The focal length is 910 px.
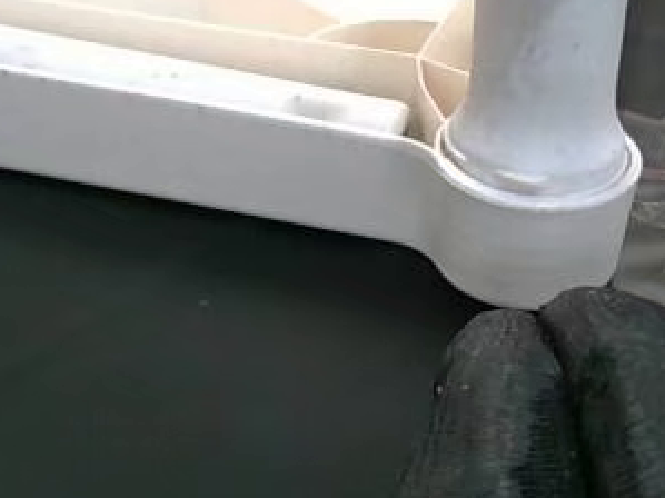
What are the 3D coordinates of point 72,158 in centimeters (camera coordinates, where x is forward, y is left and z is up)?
(30.4, 8.1, 2.9)

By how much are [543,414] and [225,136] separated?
0.216m

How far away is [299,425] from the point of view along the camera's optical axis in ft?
0.719

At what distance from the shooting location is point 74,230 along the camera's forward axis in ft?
0.983

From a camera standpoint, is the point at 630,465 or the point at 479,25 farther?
the point at 479,25

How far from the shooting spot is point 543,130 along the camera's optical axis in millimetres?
231

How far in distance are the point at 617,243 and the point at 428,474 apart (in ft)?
0.652

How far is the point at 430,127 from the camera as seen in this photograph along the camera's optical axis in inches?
10.64

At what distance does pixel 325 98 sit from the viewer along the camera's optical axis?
27.4cm

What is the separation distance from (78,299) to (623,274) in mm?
160

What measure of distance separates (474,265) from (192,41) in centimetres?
12.2

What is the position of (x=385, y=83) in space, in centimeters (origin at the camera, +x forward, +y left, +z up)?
(28.4, -1.7, 5.2)

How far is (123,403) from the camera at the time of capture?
0.229 m

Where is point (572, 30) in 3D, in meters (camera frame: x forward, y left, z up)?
(0.215, -0.059, 0.054)

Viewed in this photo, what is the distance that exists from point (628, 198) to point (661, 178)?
0.090 meters

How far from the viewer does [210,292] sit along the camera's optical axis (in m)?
0.272

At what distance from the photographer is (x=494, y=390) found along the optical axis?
0.243 feet

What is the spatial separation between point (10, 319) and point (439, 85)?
0.138 m

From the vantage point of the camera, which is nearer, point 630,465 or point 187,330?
point 630,465

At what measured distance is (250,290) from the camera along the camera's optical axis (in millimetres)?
272
